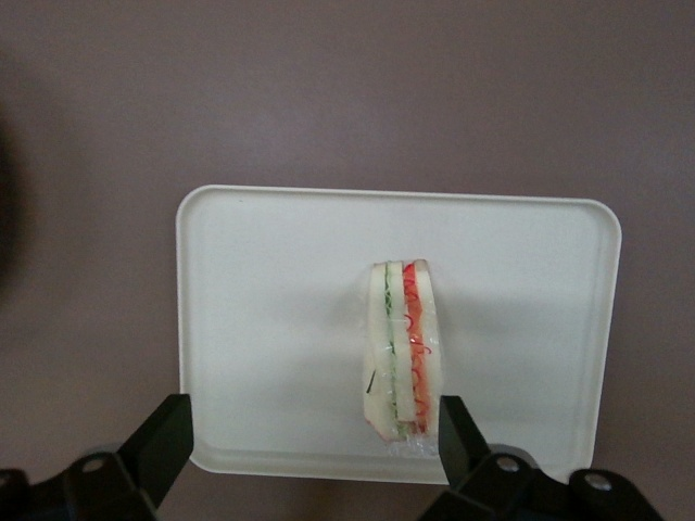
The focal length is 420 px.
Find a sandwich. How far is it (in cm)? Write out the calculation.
Pixel: (399, 347)
Opposite edges: (402, 263), (402, 441)
Size in the image = 441 - 263 = 178 px
Actual size ≈ 14.2 cm
Depth = focal length * actual size / size in the image = 420 * 14.2 / 178 = 33.5 cm
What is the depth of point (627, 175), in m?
0.348
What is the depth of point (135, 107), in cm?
35.6
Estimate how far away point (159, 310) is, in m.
0.380
